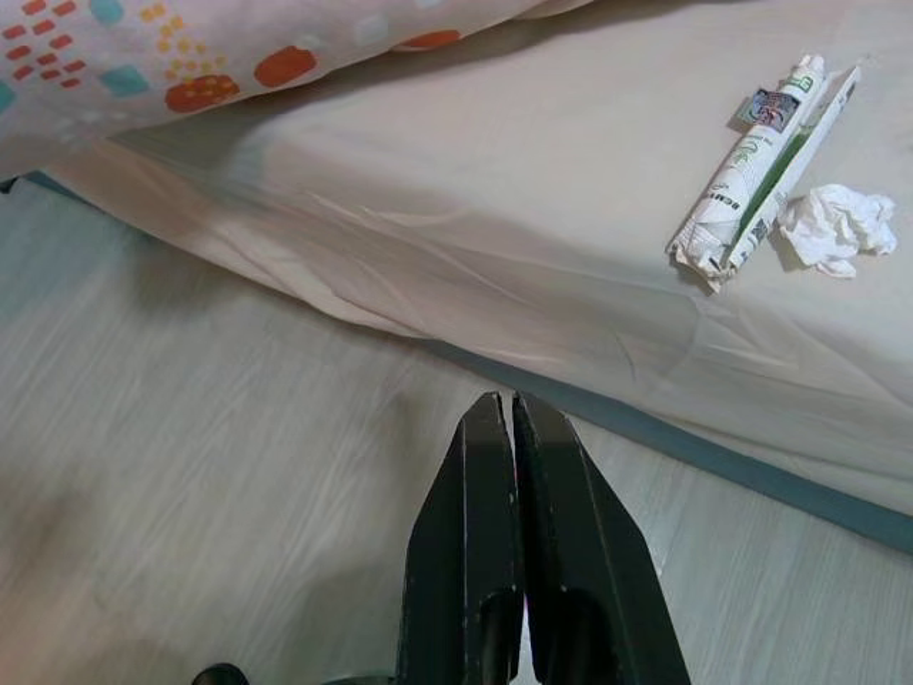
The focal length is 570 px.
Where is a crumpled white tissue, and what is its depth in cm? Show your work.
Pixel: (838, 226)
Edge pixels: (816, 187), (859, 255)
Size in pixels = √((859 − 816)² + (255 − 187)²) = 80 px
Physical size ≈ 3.7 cm
Distance = focal length × physical size ÷ size in pixels = 570 × 3.7 ÷ 80 = 26.4 cm
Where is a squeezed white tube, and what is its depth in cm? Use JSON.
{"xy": [753, 167], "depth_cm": 27.8}
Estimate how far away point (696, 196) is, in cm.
28.5
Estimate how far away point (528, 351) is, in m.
0.419
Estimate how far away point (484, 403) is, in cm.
10.1
